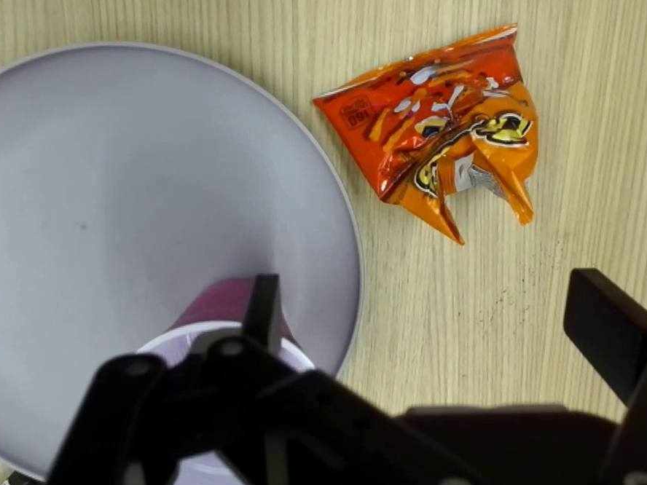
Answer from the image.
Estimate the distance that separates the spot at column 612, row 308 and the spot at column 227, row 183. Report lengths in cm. 22.2 cm
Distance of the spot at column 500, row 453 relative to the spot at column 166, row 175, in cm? 26.0 cm
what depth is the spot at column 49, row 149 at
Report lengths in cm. 29.7 cm
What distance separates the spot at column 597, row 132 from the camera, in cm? 32.3 cm
